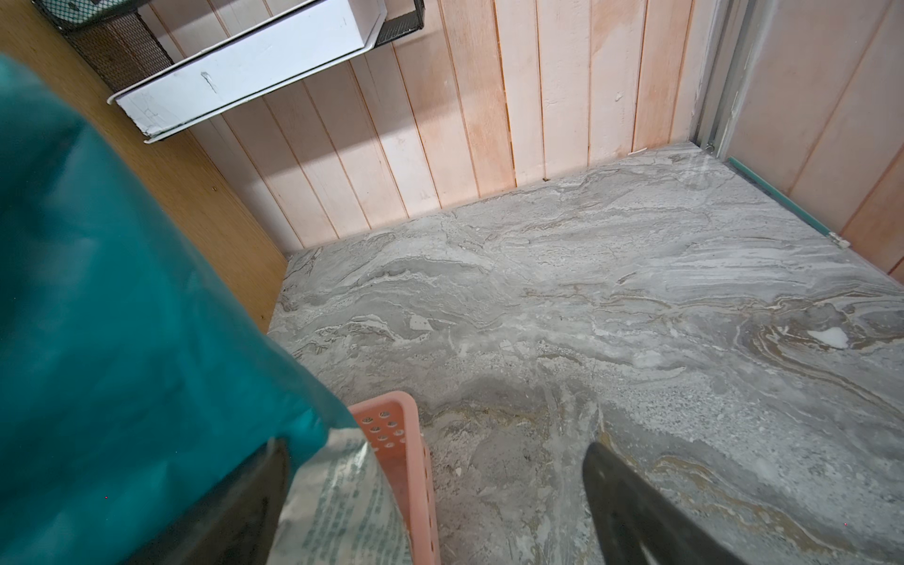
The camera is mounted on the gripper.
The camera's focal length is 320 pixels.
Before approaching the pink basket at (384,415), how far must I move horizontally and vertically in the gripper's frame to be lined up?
left: 4.3 cm, down: 12.2 cm
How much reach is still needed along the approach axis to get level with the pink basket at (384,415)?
12.3 cm
